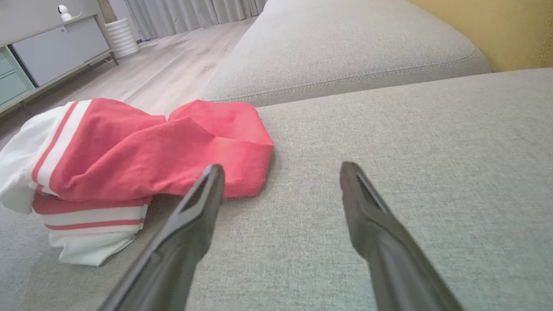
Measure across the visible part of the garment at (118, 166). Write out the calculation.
Physical size ~ 20.9 cm
Edge pixels: (20, 211), (252, 107)
Size in pixels = sqrt((252 - 20)**2 + (211 - 107)**2) = 254 px
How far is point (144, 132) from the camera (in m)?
0.212
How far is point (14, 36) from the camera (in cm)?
213.5
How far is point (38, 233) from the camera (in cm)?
24.3
